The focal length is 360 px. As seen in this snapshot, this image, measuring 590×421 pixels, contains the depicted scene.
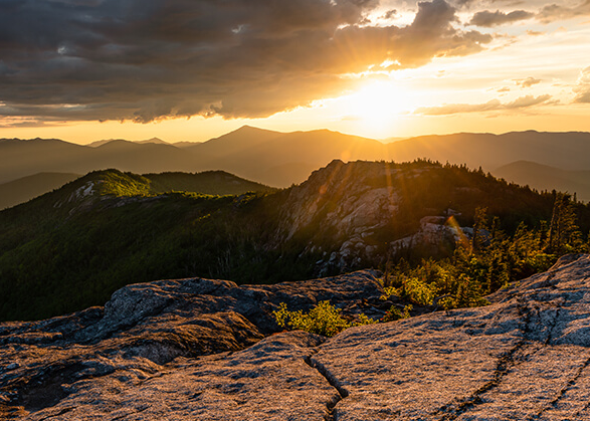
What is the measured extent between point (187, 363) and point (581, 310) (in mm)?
14126

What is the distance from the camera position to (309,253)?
2855 inches

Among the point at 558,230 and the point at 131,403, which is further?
the point at 558,230

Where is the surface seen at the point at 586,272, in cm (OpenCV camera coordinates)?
(1295, 280, 1497)

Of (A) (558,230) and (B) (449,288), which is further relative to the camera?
(A) (558,230)

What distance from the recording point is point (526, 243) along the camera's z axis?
28183 millimetres

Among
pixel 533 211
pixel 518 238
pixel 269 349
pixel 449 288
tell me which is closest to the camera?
pixel 269 349

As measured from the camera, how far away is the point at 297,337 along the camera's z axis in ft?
50.3

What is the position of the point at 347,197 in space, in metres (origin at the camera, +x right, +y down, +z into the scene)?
(11.65, -2.49, 78.61)

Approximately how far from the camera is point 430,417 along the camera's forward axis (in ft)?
24.6

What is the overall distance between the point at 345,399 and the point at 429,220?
185 ft

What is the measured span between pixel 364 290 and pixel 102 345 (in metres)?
15.9

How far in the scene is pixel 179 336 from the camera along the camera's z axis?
15233 mm

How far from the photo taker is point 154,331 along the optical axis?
15.6 meters

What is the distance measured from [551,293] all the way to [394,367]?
728 cm

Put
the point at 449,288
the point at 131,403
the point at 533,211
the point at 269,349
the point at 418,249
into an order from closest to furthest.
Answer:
the point at 131,403 < the point at 269,349 < the point at 449,288 < the point at 418,249 < the point at 533,211

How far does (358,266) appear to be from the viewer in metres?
59.4

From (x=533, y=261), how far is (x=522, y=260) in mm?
1034

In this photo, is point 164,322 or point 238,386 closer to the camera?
point 238,386

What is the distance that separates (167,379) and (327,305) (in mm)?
8854

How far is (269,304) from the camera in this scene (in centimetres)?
2006

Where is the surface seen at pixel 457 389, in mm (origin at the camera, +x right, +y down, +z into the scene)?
(4140, 4563, 8543)

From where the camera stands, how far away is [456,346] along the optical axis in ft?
37.1
